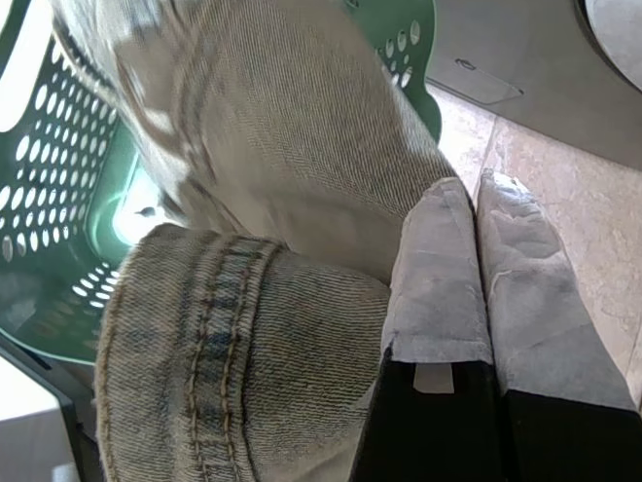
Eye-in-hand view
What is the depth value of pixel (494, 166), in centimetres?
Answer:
87.6 cm
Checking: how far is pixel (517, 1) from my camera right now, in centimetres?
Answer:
51.8 cm
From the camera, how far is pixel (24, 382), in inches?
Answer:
21.4 in
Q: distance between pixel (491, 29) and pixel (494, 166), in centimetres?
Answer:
31.2 cm
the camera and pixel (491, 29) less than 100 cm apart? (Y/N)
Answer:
Y
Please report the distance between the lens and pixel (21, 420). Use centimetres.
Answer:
54.3 cm
